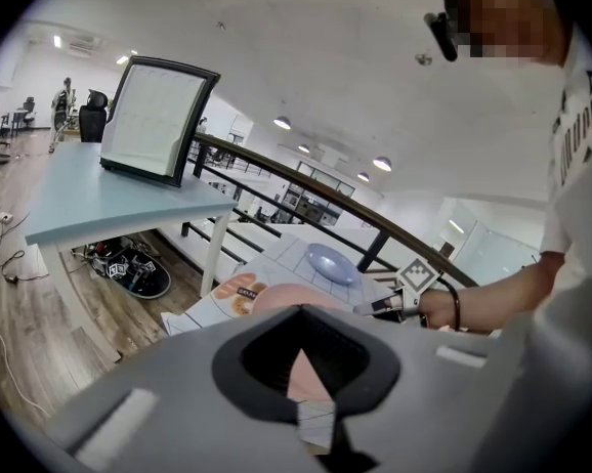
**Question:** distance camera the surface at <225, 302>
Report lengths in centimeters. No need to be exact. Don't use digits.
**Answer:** twenty-eight centimetres

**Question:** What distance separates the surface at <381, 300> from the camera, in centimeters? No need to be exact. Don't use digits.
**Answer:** twenty-nine centimetres

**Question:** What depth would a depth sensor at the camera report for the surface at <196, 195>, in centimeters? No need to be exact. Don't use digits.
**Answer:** sixty centimetres

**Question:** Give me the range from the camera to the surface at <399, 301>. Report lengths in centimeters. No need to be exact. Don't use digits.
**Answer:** twenty-seven centimetres

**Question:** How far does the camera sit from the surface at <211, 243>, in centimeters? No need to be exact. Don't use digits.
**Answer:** eighty-one centimetres

